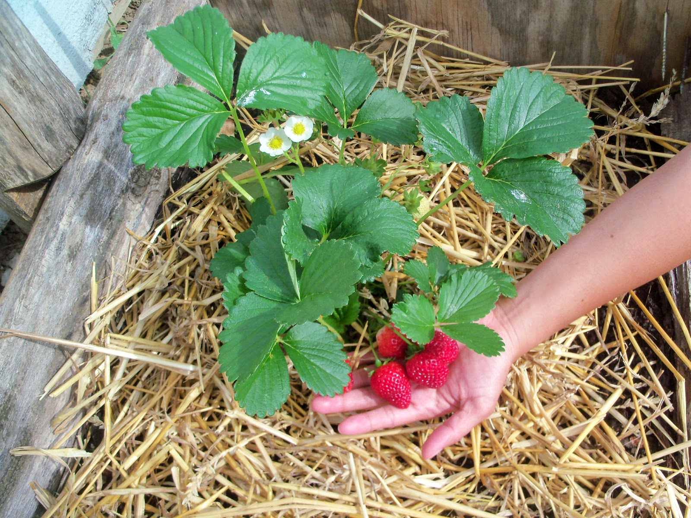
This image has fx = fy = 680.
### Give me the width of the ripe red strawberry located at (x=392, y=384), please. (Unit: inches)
roughly 1.2 inches

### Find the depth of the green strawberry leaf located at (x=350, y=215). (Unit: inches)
roughly 21.2 inches

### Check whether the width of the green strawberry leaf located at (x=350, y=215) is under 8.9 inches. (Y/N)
Y

